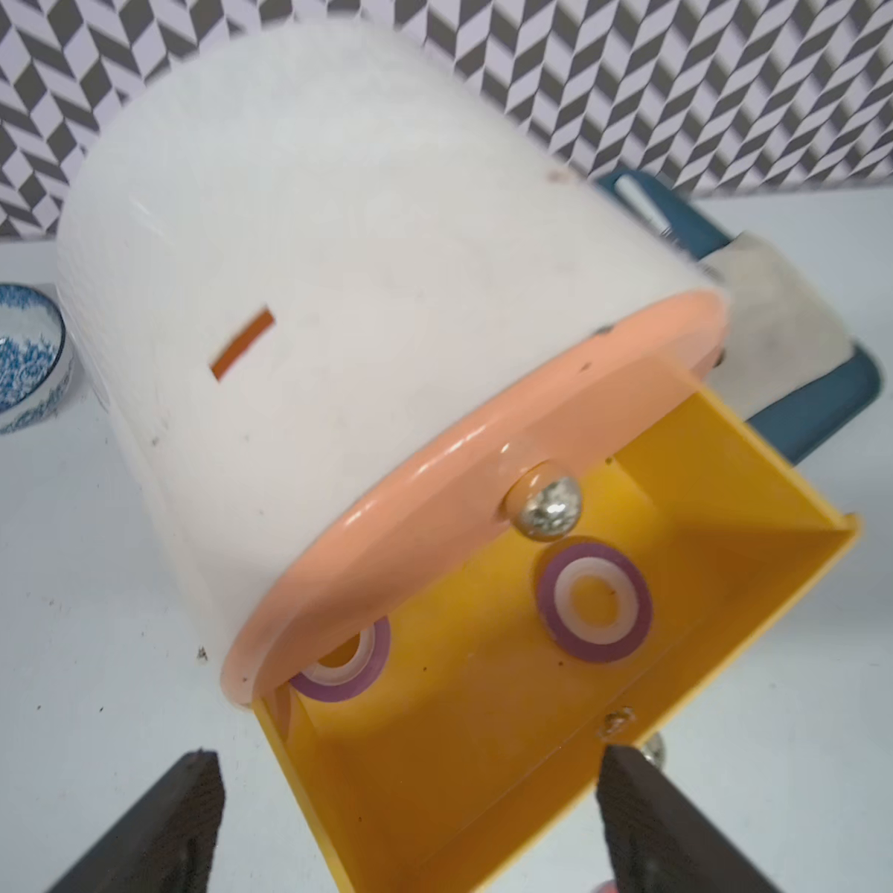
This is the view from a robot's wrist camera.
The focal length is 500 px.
In the pointing direction, the distance still to close between the jaws and the open yellow plastic drawer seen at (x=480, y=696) is 10.8 centimetres.
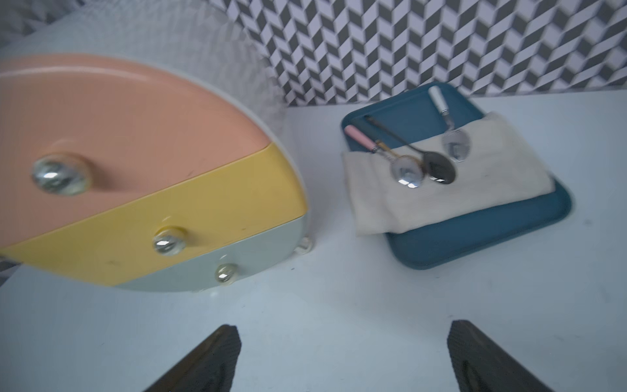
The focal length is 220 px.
In the pointing direction, the distance still to close between the jaws and the blue tray seen at (x=475, y=230) is 16.4 centimetres.
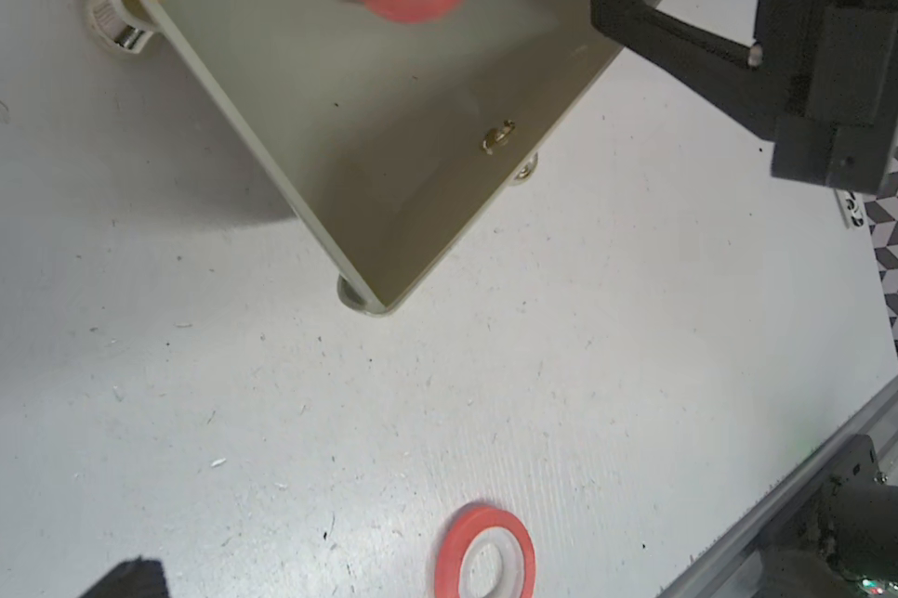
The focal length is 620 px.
In the pointing direction, the distance still to close between the jaws and the open drawer seen at (x=357, y=125) is 18.8 centimetres.
